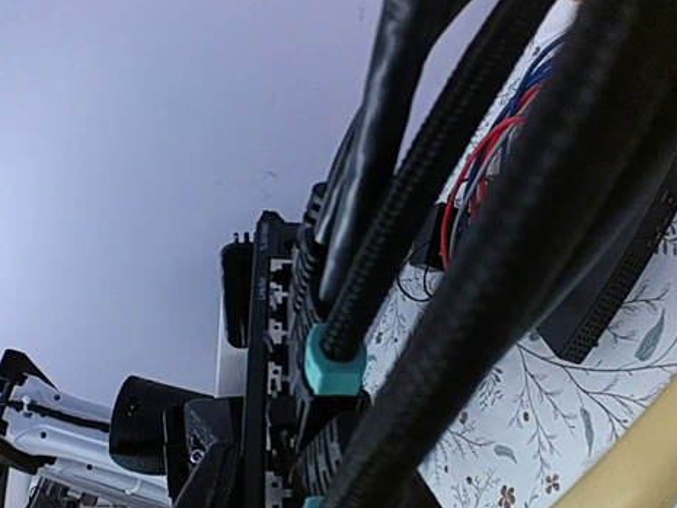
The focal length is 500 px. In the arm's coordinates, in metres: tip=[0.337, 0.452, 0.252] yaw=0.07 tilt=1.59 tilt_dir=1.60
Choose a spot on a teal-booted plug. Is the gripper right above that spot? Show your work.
Teal-booted plug: pixel (329, 367)
Going straight down, the gripper lands: right of the picture
Error right in the picture ≈ 0.032 m (as if seen from straight overhead; perspective puts the point's pixel left of the landing spot)
Error up in the picture ≈ -0.007 m
Picture right, in the arm's axes = (cos(yaw), sin(yaw)) = (cos(0.07), sin(0.07)) = (0.998, 0.070)
Picture up, in the arm's axes = (-sin(yaw), cos(yaw)) = (-0.070, 0.998)
Move = error right * picture right + error up * picture up = 0.032 * (0.998, 0.070) + (-0.007) * (-0.070, 0.998) = (0.032, -0.005) m
Target = tip + move = (0.337, 0.452) + (0.032, -0.005) = (0.369, 0.447) m
Distance to move = sqrt(0.032^2 + (-0.005)^2) = 0.032 m
Lined up (within 0.02 m)? 0.032 >= 0.02, so no
